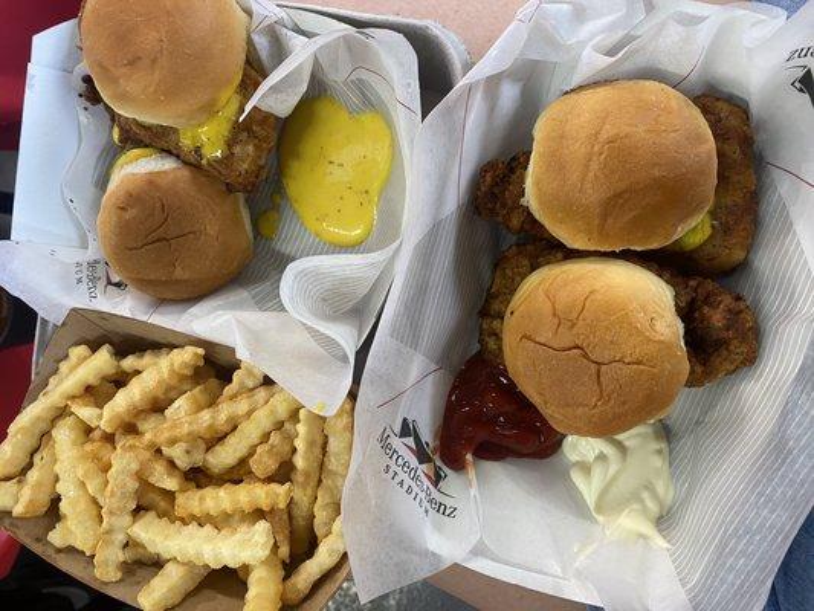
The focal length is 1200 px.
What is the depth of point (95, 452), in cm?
57.6
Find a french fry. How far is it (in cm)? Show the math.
Position in the image: (203, 541)
Edge pixels: (130, 533), (271, 549)
Apparent size = √((271 - 130)² + (549 - 533)²) = 142 px
Real size ≈ 6.4 cm
Distance = focal length × real size / apparent size = 1200 × 6.4 / 142 = 54.1 cm
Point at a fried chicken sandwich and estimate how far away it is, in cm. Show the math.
Position in the image: (634, 176)
Edge pixels: (481, 170), (753, 182)
Apparent size = √((753 - 481)² + (182 - 170)²) = 272 px
Real size ≈ 10.8 cm
Distance = focal length × real size / apparent size = 1200 × 10.8 / 272 = 47.6 cm
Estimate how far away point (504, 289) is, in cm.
52.6
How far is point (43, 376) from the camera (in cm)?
59.9
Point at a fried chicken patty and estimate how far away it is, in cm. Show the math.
Position in the image: (724, 208)
Edge pixels: (474, 199), (755, 193)
Apparent size = √((755 - 474)² + (199 - 193)²) = 281 px
Real size ≈ 11.6 cm
Distance = focal length × real size / apparent size = 1200 × 11.6 / 281 = 49.5 cm
